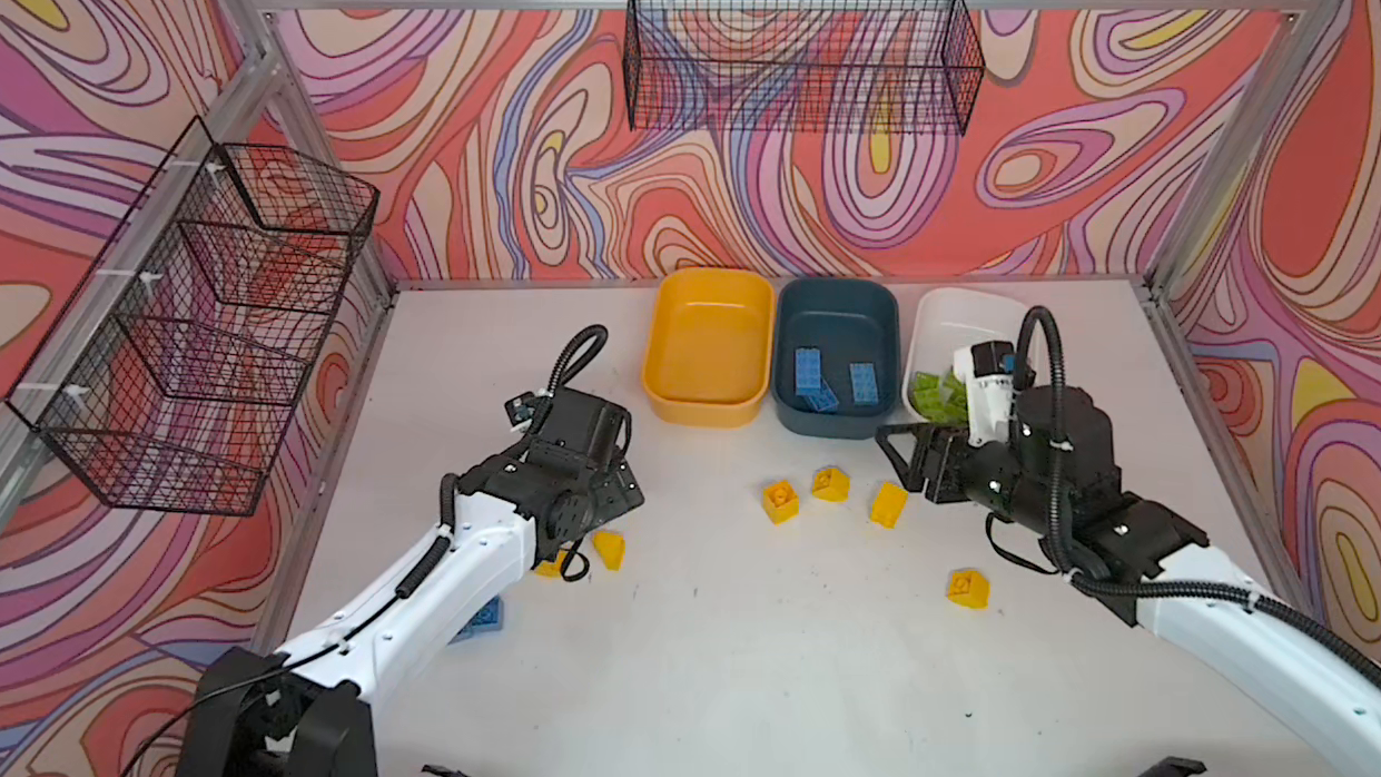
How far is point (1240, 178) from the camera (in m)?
1.111
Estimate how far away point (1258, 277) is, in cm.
106.2
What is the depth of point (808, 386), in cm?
107.2
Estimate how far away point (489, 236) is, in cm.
122.1
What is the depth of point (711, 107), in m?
1.076
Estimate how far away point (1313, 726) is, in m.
0.474
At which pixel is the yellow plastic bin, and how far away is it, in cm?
(707, 364), 112.9 cm
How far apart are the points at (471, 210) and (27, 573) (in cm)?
68.9
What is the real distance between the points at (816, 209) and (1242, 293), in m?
0.588
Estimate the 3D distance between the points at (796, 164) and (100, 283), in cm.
80.1
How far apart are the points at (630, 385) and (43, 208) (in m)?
0.613
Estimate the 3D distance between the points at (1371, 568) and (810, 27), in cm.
87.0
